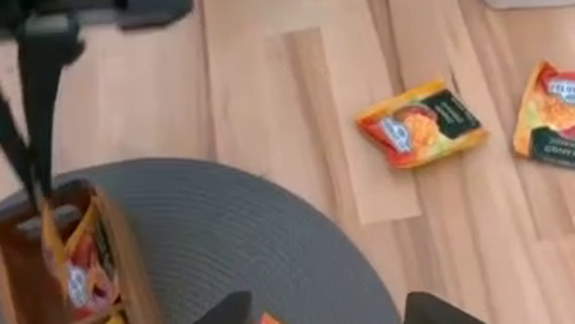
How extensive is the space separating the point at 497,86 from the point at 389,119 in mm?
87

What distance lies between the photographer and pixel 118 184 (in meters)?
0.408

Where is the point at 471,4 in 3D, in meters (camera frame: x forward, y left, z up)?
(0.459, -0.147, 0.125)

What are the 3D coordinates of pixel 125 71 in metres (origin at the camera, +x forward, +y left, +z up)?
(0.462, 0.132, 0.073)

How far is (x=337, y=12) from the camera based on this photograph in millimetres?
469

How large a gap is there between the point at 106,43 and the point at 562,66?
0.362 metres

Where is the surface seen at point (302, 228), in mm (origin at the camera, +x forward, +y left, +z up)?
(377, -10, -46)

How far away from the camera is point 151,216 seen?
1.288 feet

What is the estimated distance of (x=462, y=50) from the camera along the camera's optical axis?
1.440 ft

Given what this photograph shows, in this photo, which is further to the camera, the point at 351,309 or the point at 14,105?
the point at 14,105

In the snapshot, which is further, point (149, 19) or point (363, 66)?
point (363, 66)

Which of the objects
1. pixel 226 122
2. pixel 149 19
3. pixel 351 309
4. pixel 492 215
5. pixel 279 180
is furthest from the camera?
pixel 226 122

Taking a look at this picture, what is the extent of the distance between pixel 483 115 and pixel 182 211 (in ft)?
0.749

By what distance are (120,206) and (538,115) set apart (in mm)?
306

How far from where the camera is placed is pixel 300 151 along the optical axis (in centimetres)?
40.9

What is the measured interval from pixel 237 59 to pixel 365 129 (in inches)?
4.89

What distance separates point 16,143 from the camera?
261 mm

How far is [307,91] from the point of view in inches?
17.11

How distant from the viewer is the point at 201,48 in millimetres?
465

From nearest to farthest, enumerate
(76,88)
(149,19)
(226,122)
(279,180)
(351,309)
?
(149,19)
(351,309)
(279,180)
(226,122)
(76,88)

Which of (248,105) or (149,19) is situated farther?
(248,105)

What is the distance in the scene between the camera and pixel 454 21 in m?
0.453

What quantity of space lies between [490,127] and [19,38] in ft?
1.008
